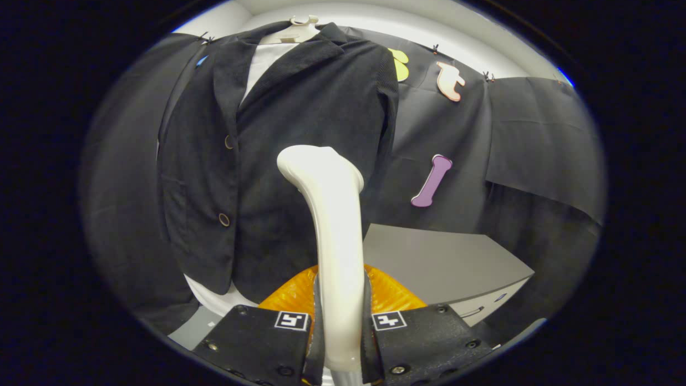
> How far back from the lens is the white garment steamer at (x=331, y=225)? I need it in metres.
Maybe 0.119 metres.
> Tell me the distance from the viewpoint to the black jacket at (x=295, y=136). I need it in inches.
9.0 inches.
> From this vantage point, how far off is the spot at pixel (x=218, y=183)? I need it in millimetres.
It's about 217 millimetres away.
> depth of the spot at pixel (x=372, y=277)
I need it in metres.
It's about 0.113 metres away.
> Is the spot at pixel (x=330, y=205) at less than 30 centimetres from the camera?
Yes
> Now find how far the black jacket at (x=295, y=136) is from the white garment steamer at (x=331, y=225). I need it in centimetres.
Approximately 16.7 centimetres.
